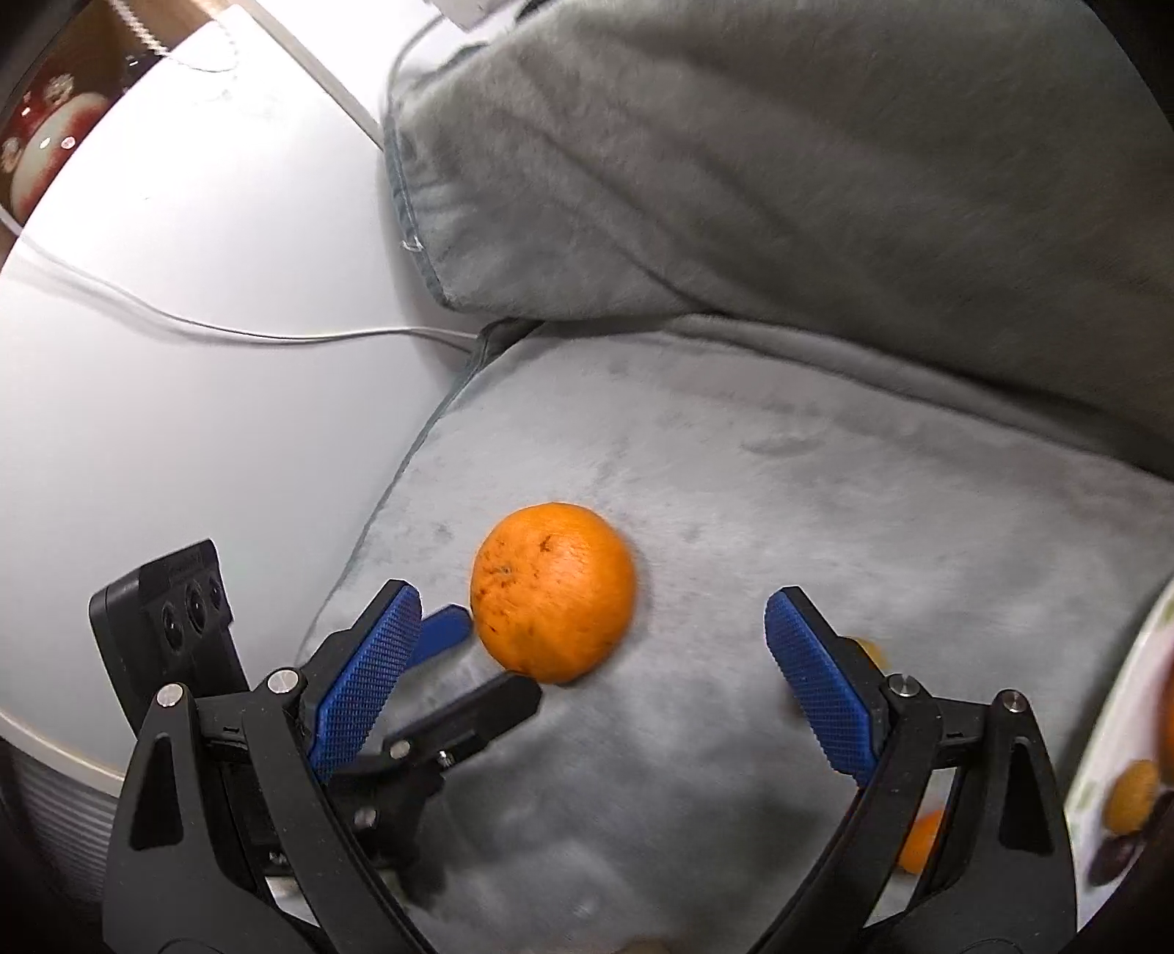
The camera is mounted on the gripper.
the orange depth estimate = 15.4 centimetres
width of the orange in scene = 6.6 centimetres
